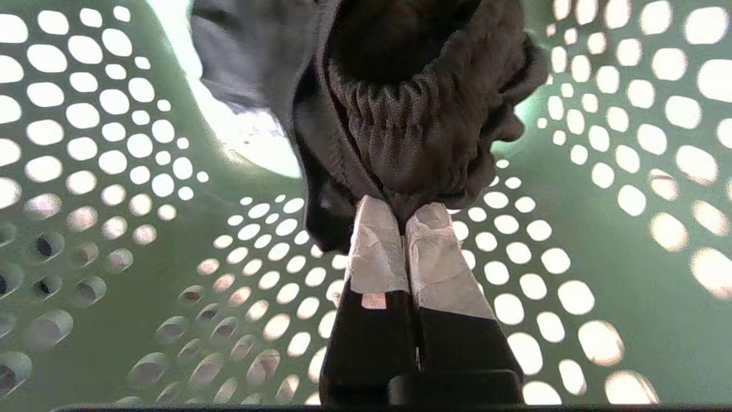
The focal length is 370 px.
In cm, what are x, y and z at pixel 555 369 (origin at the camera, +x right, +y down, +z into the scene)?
(10.0, 8.6, 19.5)

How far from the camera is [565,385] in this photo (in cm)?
18.7

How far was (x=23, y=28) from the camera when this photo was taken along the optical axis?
0.731 ft

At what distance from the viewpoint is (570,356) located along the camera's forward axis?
0.642 feet

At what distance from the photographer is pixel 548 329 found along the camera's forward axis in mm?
211

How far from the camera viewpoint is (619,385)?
174 millimetres

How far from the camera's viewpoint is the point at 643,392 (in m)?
0.17

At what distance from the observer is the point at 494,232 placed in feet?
0.92

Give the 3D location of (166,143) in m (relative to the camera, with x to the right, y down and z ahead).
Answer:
(-0.164, -0.051, 0.306)

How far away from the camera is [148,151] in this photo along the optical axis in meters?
0.29

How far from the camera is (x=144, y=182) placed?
292 mm

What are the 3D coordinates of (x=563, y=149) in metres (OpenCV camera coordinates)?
(0.141, -0.040, 0.265)
